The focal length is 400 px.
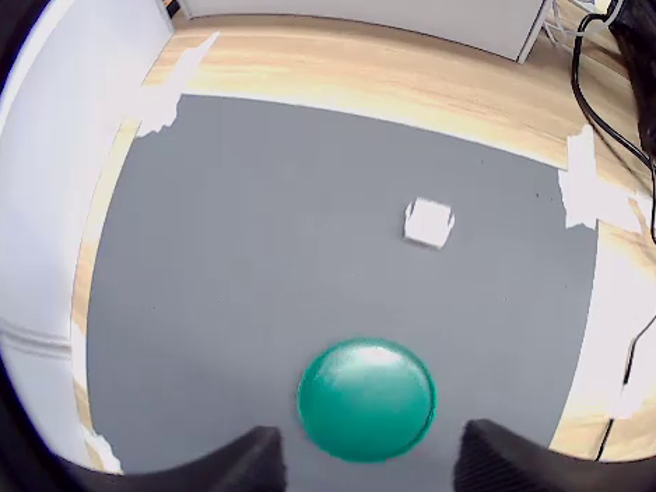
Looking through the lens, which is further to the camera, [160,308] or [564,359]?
[160,308]

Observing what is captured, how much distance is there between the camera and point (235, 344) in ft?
0.813

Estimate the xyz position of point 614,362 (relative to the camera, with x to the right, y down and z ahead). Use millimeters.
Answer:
(216, 98, 208)

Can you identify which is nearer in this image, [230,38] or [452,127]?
[452,127]

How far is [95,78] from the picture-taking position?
23.4 cm

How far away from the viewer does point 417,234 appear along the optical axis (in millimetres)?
242

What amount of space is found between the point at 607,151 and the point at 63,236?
48.4cm

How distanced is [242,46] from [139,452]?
1.268 feet

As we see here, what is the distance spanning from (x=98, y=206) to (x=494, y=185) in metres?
0.330

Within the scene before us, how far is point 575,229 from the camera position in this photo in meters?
0.237

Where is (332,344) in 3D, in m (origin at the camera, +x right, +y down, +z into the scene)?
(0.002, 0.061, 0.241)

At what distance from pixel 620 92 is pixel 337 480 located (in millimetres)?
430

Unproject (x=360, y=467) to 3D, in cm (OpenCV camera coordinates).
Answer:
(1.6, 15.0, 21.9)

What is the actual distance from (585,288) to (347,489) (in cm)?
22.3

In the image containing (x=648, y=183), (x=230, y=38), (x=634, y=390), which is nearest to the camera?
(x=634, y=390)

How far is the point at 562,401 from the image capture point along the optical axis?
0.210 m

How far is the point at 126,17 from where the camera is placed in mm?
229

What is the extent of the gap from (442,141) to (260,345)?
0.186 metres

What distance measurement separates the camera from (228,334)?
0.250m

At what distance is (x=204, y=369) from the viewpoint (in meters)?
0.246

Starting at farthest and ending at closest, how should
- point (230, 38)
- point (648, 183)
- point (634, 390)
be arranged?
point (230, 38), point (648, 183), point (634, 390)

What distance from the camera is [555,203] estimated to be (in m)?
0.244
